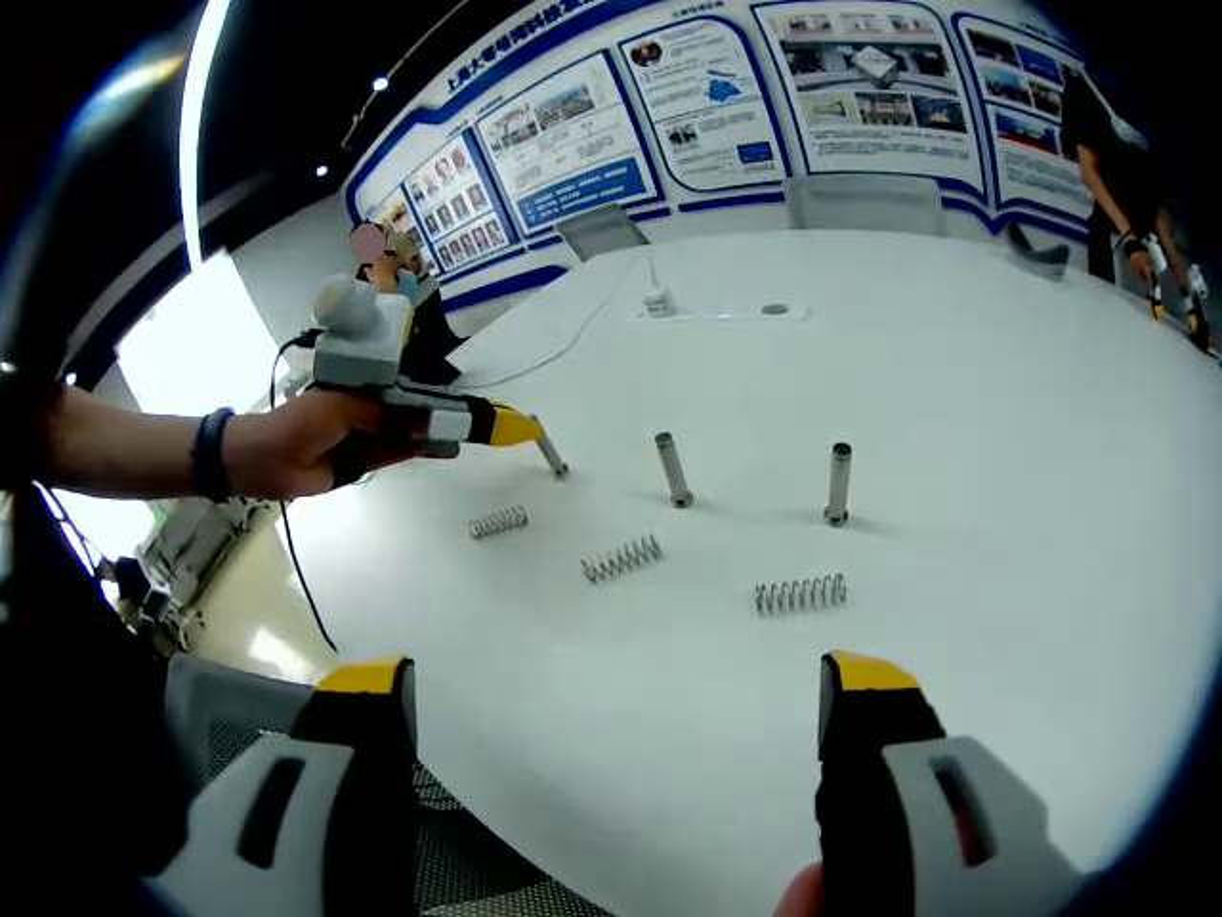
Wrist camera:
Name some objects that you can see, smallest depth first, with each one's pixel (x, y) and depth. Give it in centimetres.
- metal spring: [820, 593], 19.7 cm
- metal cylindrical pin: [837, 514], 22.4 cm
- metal spring: [638, 553], 26.3 cm
- metal cylindrical pin: [680, 495], 27.9 cm
- metal spring: [501, 520], 32.8 cm
- gray office chair: [829, 201], 73.4 cm
- gray office chair: [608, 228], 154.9 cm
- framed wall poster: [453, 203], 255.7 cm
- framed wall poster: [394, 214], 289.4 cm

